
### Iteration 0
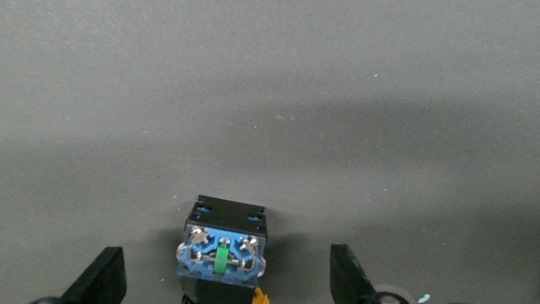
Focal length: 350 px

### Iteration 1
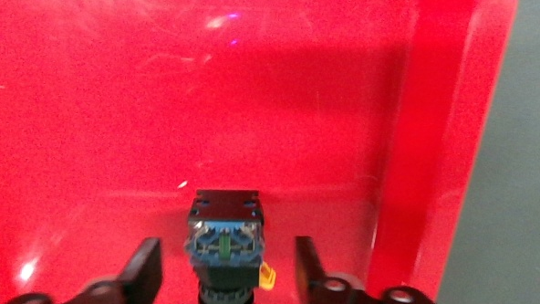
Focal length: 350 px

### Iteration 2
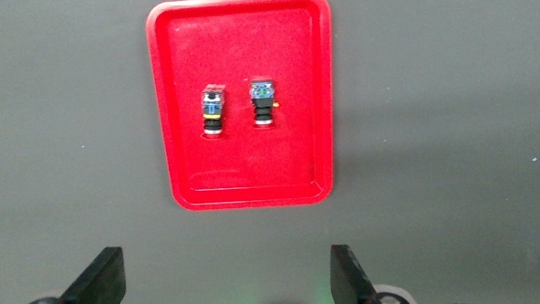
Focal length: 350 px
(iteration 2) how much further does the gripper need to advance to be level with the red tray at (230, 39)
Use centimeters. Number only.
39.1

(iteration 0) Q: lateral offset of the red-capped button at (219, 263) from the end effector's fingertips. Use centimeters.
0.3 to the left

